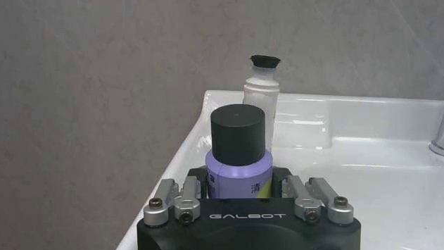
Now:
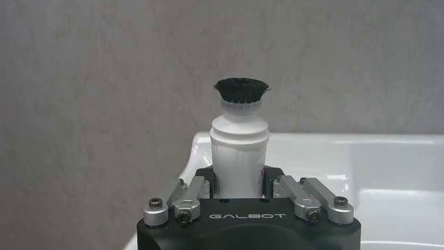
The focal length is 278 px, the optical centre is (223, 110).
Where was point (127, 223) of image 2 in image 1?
[135, 171]
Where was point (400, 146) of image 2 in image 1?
[363, 105]
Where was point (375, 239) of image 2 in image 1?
[345, 163]
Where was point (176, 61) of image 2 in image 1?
[193, 29]
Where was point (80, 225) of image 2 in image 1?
[90, 173]
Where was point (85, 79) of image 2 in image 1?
[108, 40]
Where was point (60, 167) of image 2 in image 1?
[75, 120]
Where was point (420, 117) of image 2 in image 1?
[378, 84]
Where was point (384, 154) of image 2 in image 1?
[352, 110]
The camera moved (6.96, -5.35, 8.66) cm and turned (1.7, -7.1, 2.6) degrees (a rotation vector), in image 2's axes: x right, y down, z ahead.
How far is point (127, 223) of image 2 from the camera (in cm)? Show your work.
In image 1: (135, 171)
Lens distortion: small
Without the rotation = (135, 171) rotated by (-1.7, 7.1, -2.6) degrees = (174, 181)
Parallax in x = 174 - 127 = 47 px
Pixels from centre = 174 - 223 = -49 px
Depth = (focal length · move right - pixels from centre · move ahead) / parallax = (278 · 6.96 - (-49) · 8.66) / 47 = (1934.88 - (-424.34)) / 47 = 2359.22 / 47 = 50.2 cm
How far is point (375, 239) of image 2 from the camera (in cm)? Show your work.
In image 1: (345, 163)
Lens distortion: small
Without the rotation = (345, 163) rotated by (-1.7, 7.1, -2.6) degrees = (392, 169)
Parallax in y = 169 - 239 = -70 px
Pixels from centre = 169 - 110 = 59 px
Depth = (focal length · move down - pixels from centre · move ahead) / parallax = (278 · (-5.35) - 59 · 8.66) / (-70) = (-1487.3 - 510.94) / (-70) = -1998.24 / (-70) = 28.5 cm
